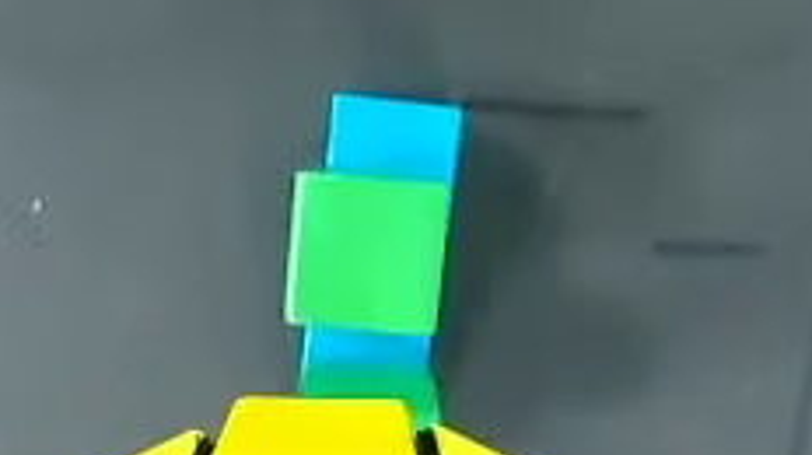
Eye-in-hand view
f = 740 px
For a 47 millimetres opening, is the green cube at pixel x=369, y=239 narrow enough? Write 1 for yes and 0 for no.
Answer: 1
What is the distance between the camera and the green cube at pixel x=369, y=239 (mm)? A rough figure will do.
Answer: around 142 millimetres
